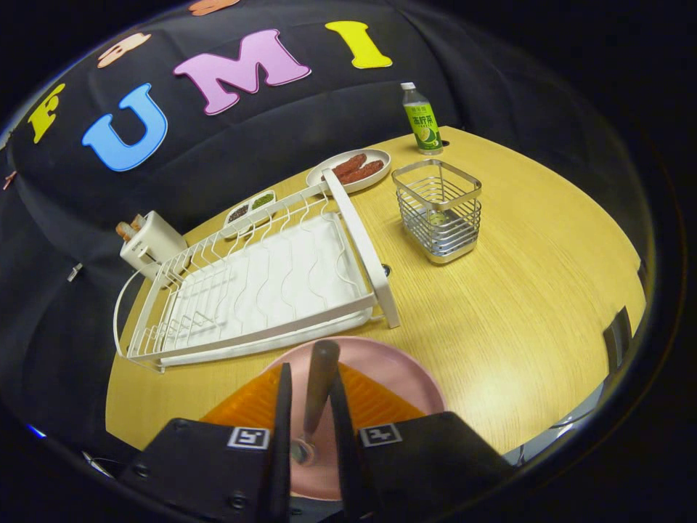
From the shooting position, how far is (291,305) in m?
0.294

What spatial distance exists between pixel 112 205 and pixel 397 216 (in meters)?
0.929

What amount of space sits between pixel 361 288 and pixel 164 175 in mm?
727

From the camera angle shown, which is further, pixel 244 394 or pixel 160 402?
pixel 160 402

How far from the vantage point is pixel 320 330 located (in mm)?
248

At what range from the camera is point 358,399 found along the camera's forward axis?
0.092 metres

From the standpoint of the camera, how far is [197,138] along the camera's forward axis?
50.0 cm

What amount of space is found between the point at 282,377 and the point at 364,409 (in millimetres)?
52

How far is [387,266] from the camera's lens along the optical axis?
0.298 metres

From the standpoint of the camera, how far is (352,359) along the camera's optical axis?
8.28 inches

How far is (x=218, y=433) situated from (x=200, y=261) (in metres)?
0.537

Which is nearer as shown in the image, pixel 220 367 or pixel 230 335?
pixel 220 367

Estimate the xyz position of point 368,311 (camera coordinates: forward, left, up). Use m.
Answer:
(0.243, -0.022, -0.060)

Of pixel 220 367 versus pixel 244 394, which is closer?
pixel 244 394

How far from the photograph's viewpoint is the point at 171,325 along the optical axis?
0.356 metres

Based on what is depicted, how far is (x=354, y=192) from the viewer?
448 millimetres

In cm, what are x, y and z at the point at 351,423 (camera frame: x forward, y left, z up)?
(7.3, -0.4, -7.2)

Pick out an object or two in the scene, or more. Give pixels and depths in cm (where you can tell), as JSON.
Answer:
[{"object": "empty white wire dish rack", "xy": [267, 290]}, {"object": "wooden desk", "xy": [514, 305]}, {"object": "round pink plate", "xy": [405, 370], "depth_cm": 18.6}, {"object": "dark-handled metal spoon", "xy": [319, 385]}, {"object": "steel wire basket", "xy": [438, 211]}]
